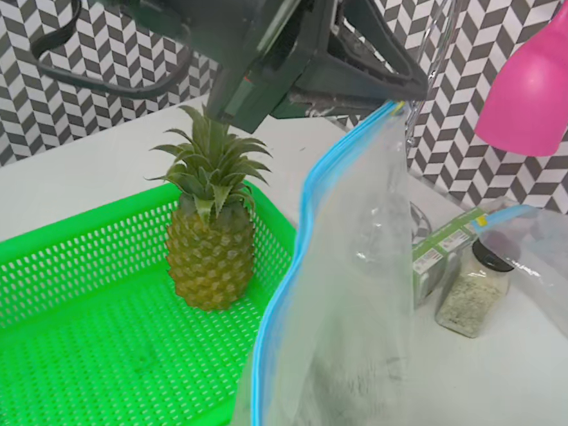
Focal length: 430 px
Q1. If the pineapple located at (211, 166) started tipping sideways toward the spice jar, which side of the pineapple, left or right as the camera sees it, would need a brace? Return JSON.
A1. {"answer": "right"}

Q2. Sweeping the spice jar away from the pineapple means moving it which way in the image, right or left? Return JSON.
A2. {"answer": "right"}

